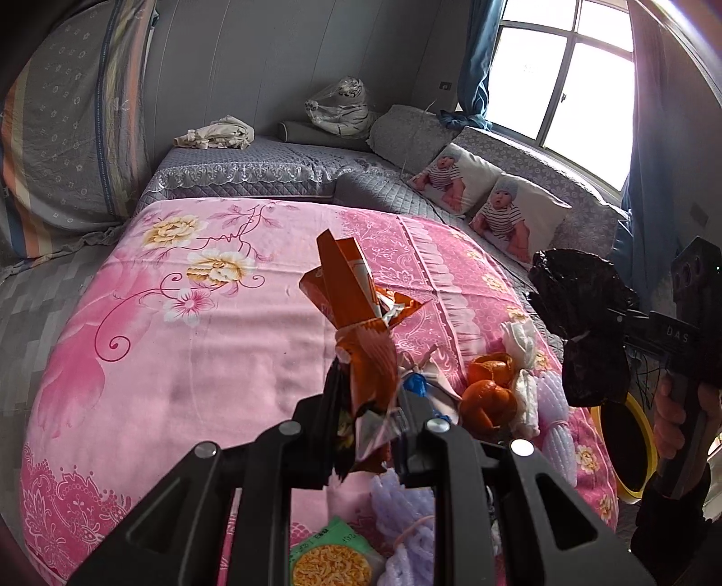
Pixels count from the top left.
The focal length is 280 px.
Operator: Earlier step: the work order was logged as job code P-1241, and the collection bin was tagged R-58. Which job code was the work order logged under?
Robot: The work order was logged under job code P-1241.
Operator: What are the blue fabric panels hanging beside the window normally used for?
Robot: Blocking light and giving privacy
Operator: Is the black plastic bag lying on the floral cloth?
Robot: No, it is held up by the other gripper on the right.
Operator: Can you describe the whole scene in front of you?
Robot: A table covered with a pink floral cloth stands in a room with a grey sofa and a bright window with blue curtains. Your gripper is holding a crumpled orange wrapper above the cloth, with several bundled items and a food packet nearby. On the right, a hand holds another gripper with a black plastic bag near a yellow-rimmed bin.
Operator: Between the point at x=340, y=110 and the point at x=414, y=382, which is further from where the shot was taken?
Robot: the point at x=340, y=110
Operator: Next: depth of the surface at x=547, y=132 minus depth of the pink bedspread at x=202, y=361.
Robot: about 1039mm
